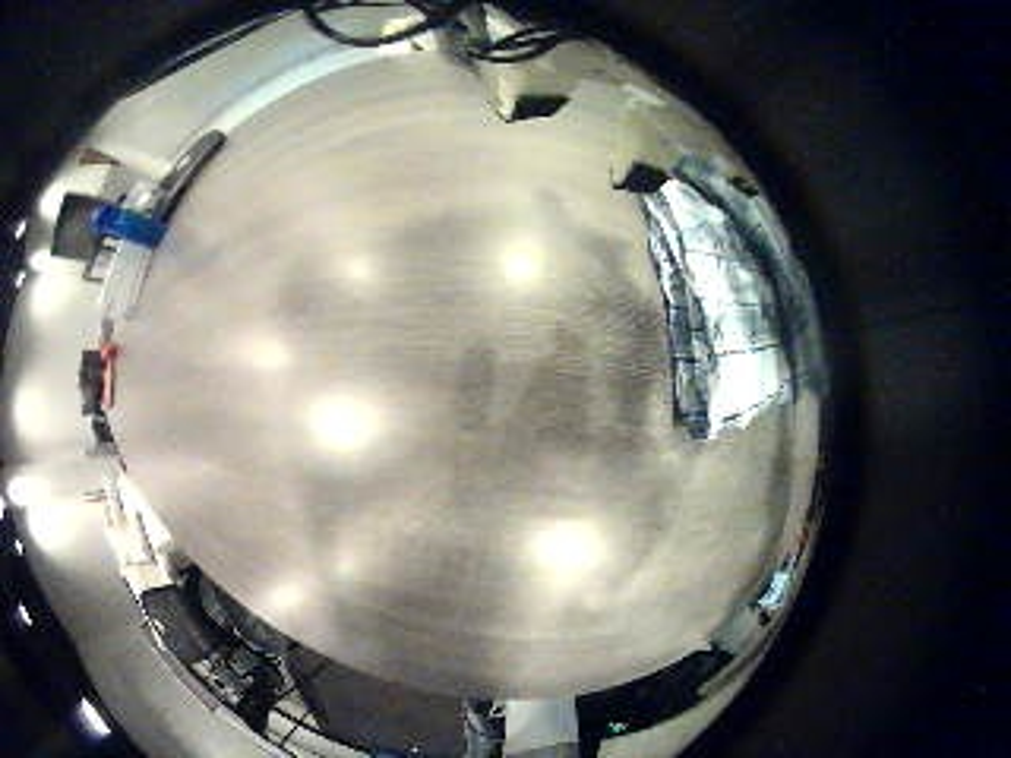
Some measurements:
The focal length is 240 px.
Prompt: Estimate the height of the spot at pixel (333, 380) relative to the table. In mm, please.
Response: around 0 millimetres

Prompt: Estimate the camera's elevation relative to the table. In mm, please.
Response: around 124 millimetres

